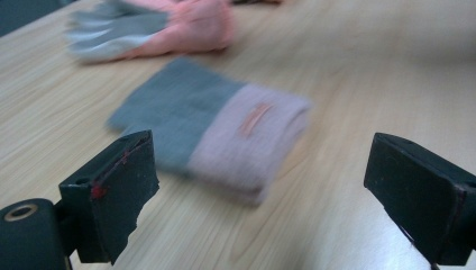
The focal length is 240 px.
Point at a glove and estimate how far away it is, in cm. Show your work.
Pixel: (128, 29)
Edges: (66, 34), (230, 18)
Size in pixels = sqrt((230 - 66)^2 + (34 - 18)^2) = 165 px
True size: about 20.2 cm
Distance = focal length * true size / size in pixels = 240 * 20.2 / 165 = 29.4 cm
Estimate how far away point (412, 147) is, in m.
0.080
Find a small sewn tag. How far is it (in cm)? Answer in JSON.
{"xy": [263, 107], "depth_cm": 16.8}
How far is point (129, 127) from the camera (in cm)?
20.6
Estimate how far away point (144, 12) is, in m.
0.278
